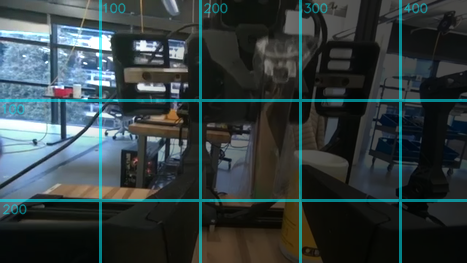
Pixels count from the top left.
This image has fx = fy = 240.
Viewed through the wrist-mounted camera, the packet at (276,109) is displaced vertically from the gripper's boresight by 30 millimetres up.
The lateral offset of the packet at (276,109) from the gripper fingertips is 8 millimetres to the right.
